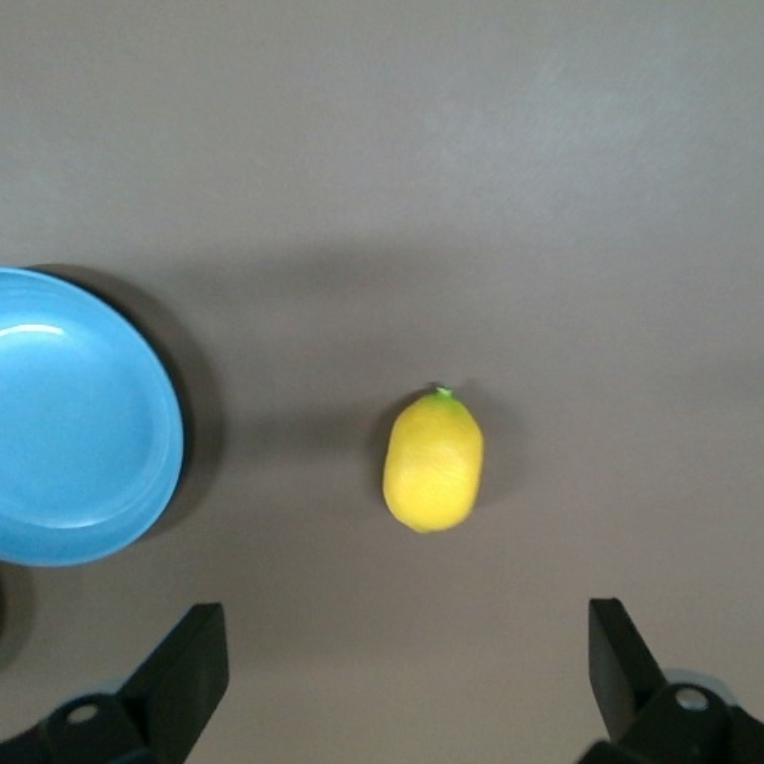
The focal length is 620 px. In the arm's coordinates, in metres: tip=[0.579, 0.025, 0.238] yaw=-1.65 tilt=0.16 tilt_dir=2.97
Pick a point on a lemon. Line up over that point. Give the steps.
Lemon: at (436, 444)
Spot straight below the gripper: (434, 374)
Offset right in the picture ~ 0.002 m
Offset up in the picture ~ -0.026 m
Picture right, in the arm's axes = (cos(yaw), sin(yaw)) = (cos(-1.65), sin(-1.65)) = (-0.079, -0.997)
Picture up, in the arm's axes = (-sin(yaw), cos(yaw)) = (0.997, -0.079)
Move = offset right * picture right + offset up * picture up = 0.002 * (-0.079, -0.997) + (-0.026) * (0.997, -0.079) = (-0.026, 0.000) m
Target = tip + move = (0.579, 0.025) + (-0.026, 0.000) = (0.553, 0.025) m
Length of the move = sqrt((-0.026)**2 + 0.000**2) = 0.026 m
Lined up already (within 0.02 m)? 0.026 >= 0.02, so no
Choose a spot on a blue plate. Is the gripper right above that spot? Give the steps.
Blue plate: at (61, 430)
Spot straight below the gripper: (434, 374)
Offset right in the picture ~ -0.246 m
Offset up in the picture ~ -0.033 m
Picture right, in the arm's axes = (cos(yaw), sin(yaw)) = (cos(-1.65), sin(-1.65)) = (-0.079, -0.997)
Picture up, in the arm's axes = (-sin(yaw), cos(yaw)) = (0.997, -0.079)
Move = offset right * picture right + offset up * picture up = -0.246 * (-0.079, -0.997) + (-0.033) * (0.997, -0.079) = (-0.013, 0.248) m
Target = tip + move = (0.579, 0.025) + (-0.013, 0.248) = (0.566, 0.273) m
Length of the move = sqrt((-0.013)**2 + 0.248**2) = 0.248 m
Lined up (within 0.02 m)? 0.248 >= 0.02, so no
